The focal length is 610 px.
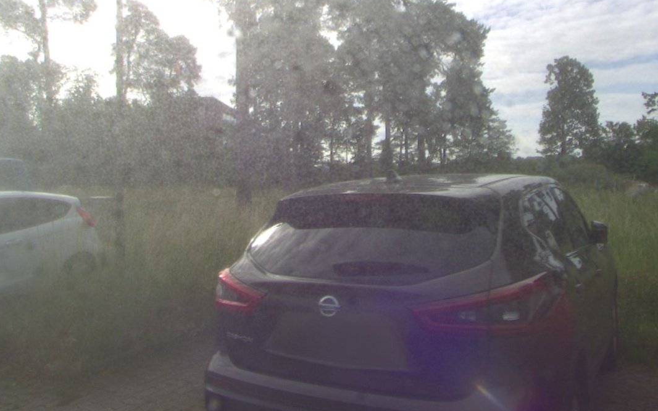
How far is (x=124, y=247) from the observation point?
6.57m

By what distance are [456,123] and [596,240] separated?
151 ft

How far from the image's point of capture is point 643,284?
6229 mm

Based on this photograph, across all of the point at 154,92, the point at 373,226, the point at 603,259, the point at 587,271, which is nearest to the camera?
the point at 373,226

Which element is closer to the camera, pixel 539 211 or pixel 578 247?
pixel 539 211

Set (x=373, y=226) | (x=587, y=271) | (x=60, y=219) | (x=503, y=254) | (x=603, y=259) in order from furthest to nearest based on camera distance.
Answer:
(x=60, y=219) → (x=603, y=259) → (x=587, y=271) → (x=373, y=226) → (x=503, y=254)

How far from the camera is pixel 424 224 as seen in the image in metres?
2.73

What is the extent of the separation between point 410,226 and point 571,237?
108 centimetres

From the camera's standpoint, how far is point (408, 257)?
13.8 ft

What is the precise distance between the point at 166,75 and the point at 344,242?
6726 centimetres

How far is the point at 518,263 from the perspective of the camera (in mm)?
2579

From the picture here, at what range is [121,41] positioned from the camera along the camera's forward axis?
6697 millimetres

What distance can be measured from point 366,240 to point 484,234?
3.03ft

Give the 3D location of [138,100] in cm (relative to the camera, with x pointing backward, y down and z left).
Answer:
(-6866, -1169, 2200)

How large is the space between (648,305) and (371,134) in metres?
44.4

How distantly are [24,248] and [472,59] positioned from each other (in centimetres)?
4466

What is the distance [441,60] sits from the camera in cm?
4863

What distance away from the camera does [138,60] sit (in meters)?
69.6

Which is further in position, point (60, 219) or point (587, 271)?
point (60, 219)

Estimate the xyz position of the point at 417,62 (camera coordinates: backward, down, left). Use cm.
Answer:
(-4860, -1109, -709)

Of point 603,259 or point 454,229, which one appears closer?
point 454,229

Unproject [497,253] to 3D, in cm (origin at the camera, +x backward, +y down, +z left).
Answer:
(-251, 19, -69)

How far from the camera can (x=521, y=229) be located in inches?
107
